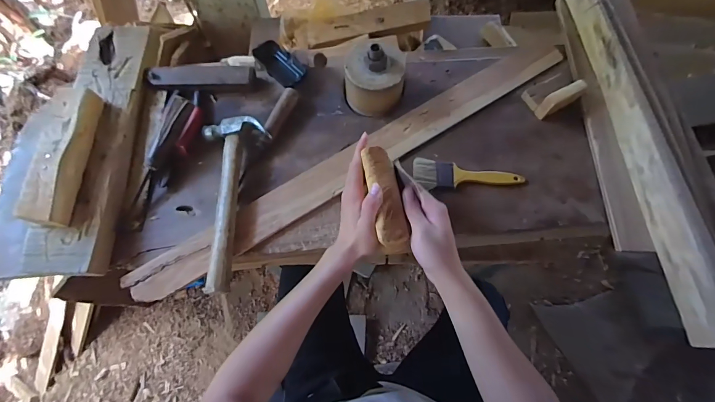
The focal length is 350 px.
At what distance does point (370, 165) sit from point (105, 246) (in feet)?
1.362

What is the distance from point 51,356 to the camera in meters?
1.390

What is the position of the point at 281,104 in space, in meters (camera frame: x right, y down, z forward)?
(-0.129, -0.164, 0.588)

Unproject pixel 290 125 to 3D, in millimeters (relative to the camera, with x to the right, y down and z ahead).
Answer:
(-116, -130, 597)

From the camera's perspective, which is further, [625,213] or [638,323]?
[638,323]

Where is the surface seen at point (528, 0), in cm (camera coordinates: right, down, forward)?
(85.3, -99.7, 172.4)

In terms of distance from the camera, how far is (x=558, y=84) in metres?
0.615

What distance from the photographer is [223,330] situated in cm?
120.6

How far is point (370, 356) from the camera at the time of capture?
1150 mm

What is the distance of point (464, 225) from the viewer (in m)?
0.558

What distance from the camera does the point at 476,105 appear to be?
613 mm

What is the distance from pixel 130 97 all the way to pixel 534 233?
2.325 feet

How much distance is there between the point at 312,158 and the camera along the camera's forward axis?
23.17 inches

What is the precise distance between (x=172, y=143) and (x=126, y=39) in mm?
241

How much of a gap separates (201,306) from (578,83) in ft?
4.203

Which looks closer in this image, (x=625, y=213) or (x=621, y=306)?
(x=625, y=213)

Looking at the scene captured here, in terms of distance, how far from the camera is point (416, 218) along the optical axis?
453mm

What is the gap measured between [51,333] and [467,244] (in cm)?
170.1

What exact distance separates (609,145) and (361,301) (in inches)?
34.85

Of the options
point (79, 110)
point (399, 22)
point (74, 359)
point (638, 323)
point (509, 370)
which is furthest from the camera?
point (74, 359)

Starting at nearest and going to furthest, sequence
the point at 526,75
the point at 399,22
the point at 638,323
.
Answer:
the point at 526,75 < the point at 399,22 < the point at 638,323

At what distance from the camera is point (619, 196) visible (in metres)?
0.549

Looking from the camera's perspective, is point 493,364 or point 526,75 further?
point 526,75
